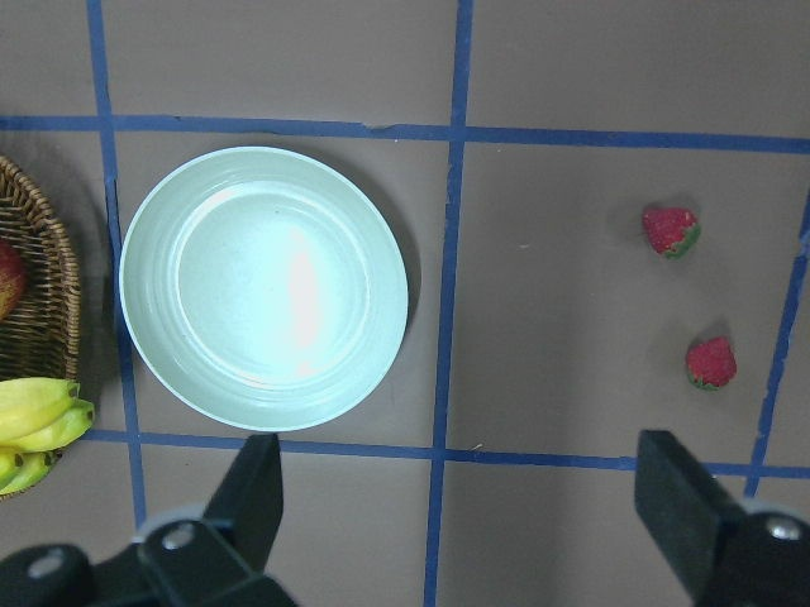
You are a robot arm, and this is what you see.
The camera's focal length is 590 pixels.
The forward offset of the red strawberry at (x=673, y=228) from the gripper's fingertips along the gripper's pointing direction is 22.8cm.
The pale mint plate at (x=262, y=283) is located 28.7cm from the end effector's fingertips.
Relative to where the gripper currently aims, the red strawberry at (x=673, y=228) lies 14.5cm right and 4.0cm up.
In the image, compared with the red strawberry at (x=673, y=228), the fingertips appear lower.
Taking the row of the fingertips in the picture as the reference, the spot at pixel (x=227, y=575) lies below it.
